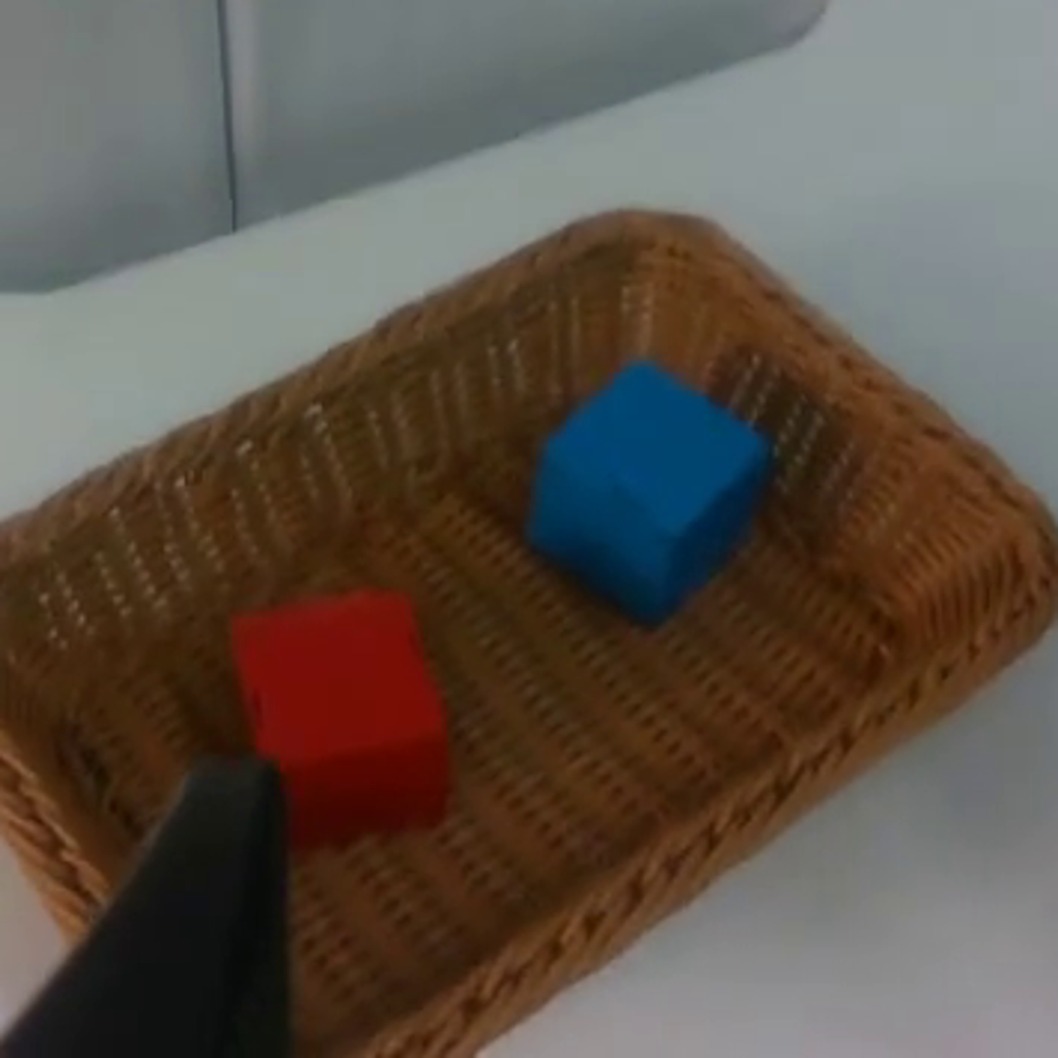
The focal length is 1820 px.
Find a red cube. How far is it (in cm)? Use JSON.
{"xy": [344, 710], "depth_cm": 48.6}
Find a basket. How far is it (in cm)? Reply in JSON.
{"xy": [925, 645], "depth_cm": 53.7}
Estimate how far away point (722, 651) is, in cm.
55.7
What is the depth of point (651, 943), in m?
0.508
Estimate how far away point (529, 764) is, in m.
0.532
